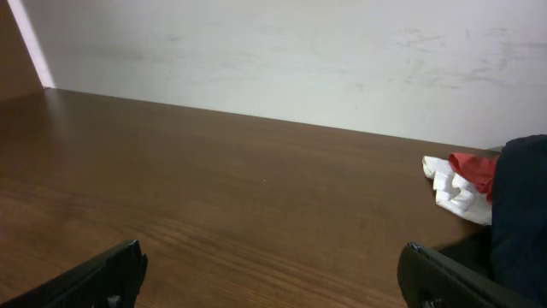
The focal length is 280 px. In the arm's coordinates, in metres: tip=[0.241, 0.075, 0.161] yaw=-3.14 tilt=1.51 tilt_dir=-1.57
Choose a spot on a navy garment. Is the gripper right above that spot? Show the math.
Navy garment: pixel (521, 215)
Spot straight below the gripper: below the picture
Gap right in the picture: about 0.271 m
Gap up in the picture: about 0.168 m
Picture right, in the arm's axes = (cos(yaw), sin(yaw)) = (cos(-3.14), sin(-3.14)) = (-1.000, -0.002)
Picture up, in the arm's axes = (-sin(yaw), cos(yaw)) = (0.002, -1.000)
Move = gap right * picture right + gap up * picture up = 0.271 * (-1.000, -0.002) + 0.168 * (0.002, -1.000) = (-0.271, -0.169) m
Target = tip + move = (0.241, 0.075) + (-0.271, -0.169) = (-0.030, -0.094) m
Distance to move = sqrt((-0.271)^2 + (-0.169)^2) = 0.319 m
Lined up (within 0.02 m)? 0.319 >= 0.02, so no
